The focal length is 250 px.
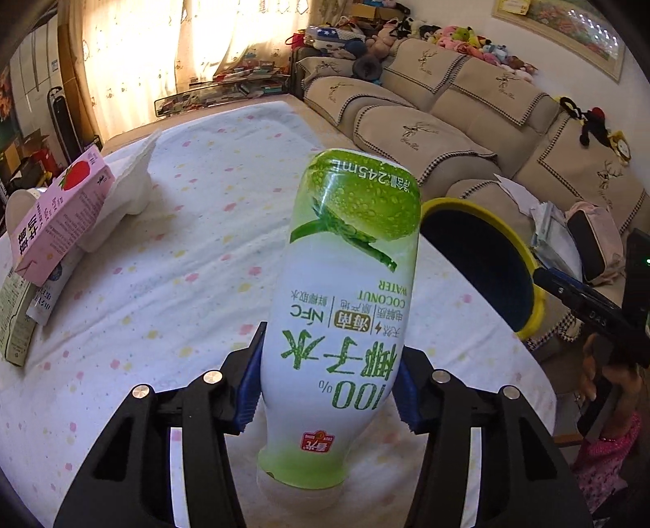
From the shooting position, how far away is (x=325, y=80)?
1.48 metres

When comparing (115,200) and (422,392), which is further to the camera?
(115,200)

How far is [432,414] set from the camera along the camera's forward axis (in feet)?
0.20

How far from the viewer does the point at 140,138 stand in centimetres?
138.2

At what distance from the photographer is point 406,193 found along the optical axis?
8.7cm

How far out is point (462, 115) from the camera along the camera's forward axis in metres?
1.17

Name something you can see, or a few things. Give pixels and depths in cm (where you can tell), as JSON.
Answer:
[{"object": "white tissue wad", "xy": [124, 187], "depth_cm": 14.2}, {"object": "coconut water bottle", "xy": [346, 308]}, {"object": "tabletop", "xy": [194, 252], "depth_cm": 17.9}, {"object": "pink carton", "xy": [59, 214]}]

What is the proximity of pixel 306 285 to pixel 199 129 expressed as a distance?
308mm

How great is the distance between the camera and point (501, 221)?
0.34m

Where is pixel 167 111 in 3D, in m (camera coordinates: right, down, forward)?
(-1.422, -1.386, 1.634)

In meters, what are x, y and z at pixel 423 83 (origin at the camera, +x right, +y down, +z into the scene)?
(0.690, -1.273, 1.334)

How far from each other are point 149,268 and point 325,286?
16.3cm

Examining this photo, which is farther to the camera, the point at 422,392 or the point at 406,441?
the point at 406,441

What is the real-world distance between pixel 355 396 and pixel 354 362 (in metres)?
0.01

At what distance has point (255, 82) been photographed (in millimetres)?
1812

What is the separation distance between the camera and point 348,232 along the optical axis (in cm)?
8.2

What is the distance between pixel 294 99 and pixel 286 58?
664 mm

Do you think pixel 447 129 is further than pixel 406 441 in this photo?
Yes
